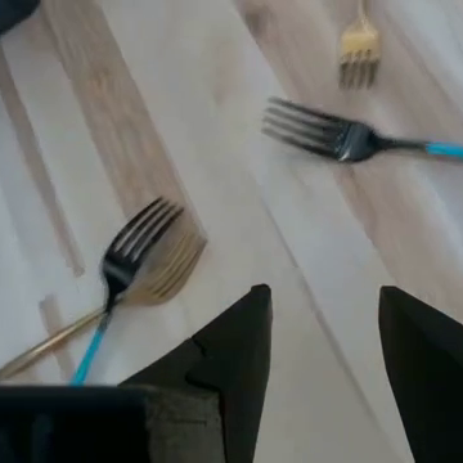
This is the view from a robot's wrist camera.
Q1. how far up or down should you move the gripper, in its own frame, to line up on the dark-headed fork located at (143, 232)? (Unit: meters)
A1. 0.034 down

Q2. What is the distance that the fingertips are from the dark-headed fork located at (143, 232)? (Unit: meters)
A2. 0.179

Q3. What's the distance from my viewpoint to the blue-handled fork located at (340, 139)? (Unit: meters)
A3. 0.248

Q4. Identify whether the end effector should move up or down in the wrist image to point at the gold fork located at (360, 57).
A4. up

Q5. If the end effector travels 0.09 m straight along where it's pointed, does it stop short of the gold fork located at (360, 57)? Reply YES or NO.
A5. YES

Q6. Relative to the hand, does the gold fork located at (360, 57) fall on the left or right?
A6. right

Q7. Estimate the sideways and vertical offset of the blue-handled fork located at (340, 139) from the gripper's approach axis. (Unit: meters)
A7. 0.019 right and 0.021 up

